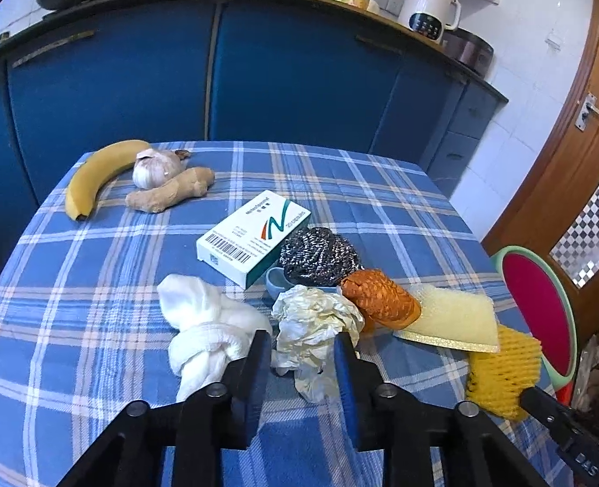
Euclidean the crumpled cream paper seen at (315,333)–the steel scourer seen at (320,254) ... 66 millimeters
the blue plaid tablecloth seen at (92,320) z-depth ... 144 millimeters
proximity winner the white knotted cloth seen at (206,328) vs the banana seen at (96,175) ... the white knotted cloth
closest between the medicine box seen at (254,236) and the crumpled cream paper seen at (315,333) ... the crumpled cream paper
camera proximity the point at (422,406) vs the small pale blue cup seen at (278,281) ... the point at (422,406)
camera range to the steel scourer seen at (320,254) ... 178 millimeters
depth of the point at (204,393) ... 71 millimeters
